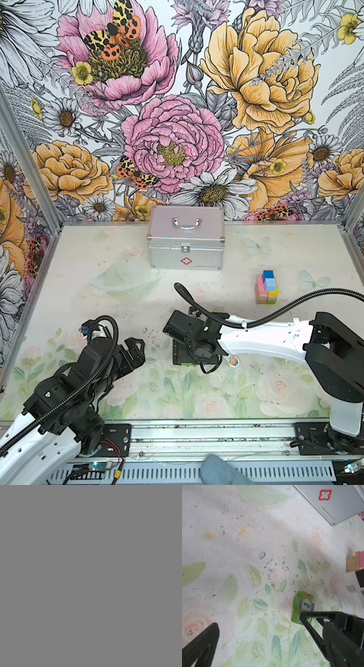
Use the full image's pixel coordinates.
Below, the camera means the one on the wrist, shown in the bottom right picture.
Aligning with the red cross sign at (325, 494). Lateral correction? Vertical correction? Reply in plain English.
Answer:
Centering the claw on the red cross sign at (325, 494) means moving it 0.166m right and 0.127m up.
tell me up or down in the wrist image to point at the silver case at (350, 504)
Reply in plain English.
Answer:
For the fingers to point right at the silver case at (350, 504), the wrist-cam view says move up.
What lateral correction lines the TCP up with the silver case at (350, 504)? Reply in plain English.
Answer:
Measured left/right from the fingertips, the silver case at (350, 504) sits 0.245m right.
